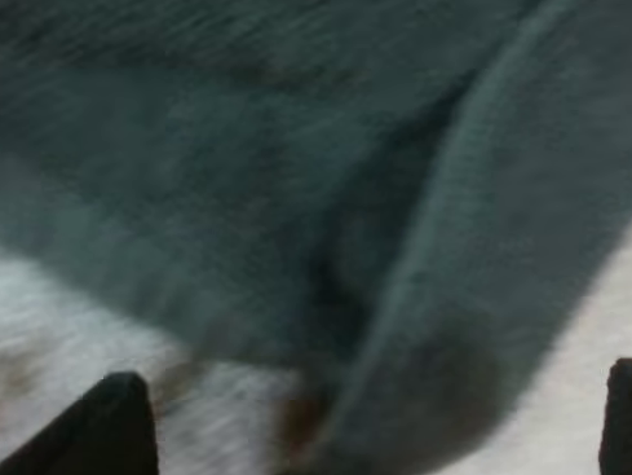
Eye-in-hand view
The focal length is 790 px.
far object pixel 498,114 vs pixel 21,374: pixel 498,114
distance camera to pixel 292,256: 0.157 metres
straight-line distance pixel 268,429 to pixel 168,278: 0.041 metres
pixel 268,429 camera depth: 0.164 metres
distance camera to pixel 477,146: 0.157 metres
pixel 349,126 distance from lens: 0.159 metres
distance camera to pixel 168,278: 0.145 metres
